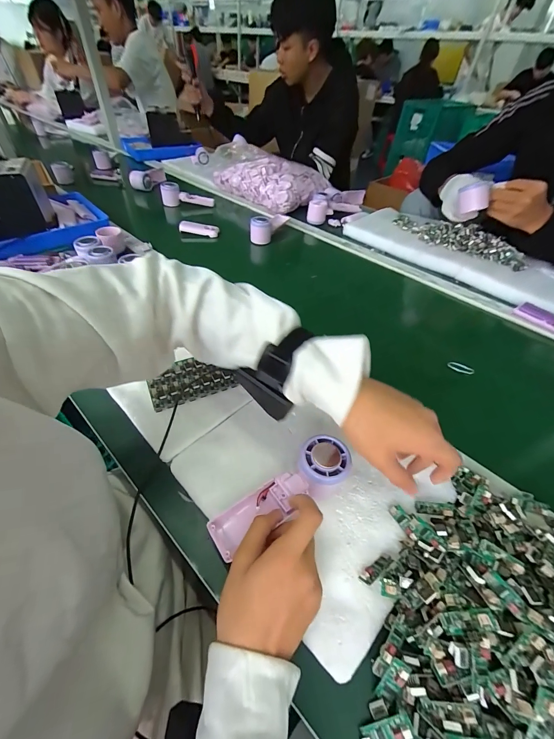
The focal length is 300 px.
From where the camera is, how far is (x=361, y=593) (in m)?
0.285

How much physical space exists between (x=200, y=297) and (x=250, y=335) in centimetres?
6.1

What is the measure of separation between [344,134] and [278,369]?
1.402 meters

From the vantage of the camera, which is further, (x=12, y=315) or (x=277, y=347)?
(x=277, y=347)

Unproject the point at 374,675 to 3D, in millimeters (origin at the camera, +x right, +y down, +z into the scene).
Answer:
(83, 266, 251)

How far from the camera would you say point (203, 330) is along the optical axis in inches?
11.03

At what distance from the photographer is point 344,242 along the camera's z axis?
33.29 inches

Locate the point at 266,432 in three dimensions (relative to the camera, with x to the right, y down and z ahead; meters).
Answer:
(-0.016, 0.088, 0.401)

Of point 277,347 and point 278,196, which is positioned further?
point 278,196

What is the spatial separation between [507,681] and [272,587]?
0.196 m

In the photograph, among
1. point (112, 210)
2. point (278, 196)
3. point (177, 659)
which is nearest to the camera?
point (177, 659)

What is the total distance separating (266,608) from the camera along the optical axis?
0.748 feet

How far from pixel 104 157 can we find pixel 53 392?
4.017 ft

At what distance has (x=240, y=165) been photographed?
0.989 meters

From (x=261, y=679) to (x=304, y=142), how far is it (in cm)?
174.9

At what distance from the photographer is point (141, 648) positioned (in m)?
0.280

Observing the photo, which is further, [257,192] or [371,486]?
[257,192]

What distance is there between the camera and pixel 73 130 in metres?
1.476

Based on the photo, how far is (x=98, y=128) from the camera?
147.0 centimetres

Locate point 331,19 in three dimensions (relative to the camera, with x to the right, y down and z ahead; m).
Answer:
(0.183, -1.197, 1.066)

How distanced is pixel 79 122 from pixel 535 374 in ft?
6.987

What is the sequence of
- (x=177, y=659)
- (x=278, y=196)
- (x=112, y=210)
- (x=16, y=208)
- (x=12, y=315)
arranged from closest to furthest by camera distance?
(x=12, y=315) → (x=177, y=659) → (x=16, y=208) → (x=278, y=196) → (x=112, y=210)

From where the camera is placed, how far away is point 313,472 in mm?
313
